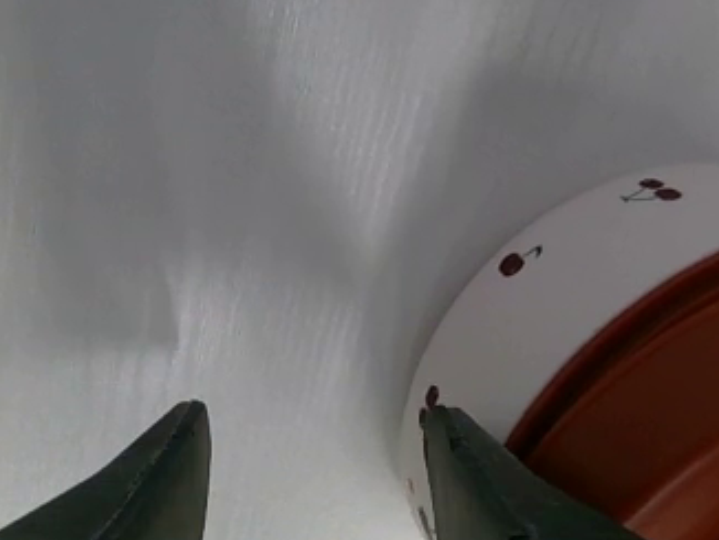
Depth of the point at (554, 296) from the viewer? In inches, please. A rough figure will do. 6 in
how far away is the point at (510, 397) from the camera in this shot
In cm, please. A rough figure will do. 15 cm
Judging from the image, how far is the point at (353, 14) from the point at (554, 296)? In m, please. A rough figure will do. 0.06 m
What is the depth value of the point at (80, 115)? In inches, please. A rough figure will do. 5 in
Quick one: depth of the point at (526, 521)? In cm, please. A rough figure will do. 9 cm
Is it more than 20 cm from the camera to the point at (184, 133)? No
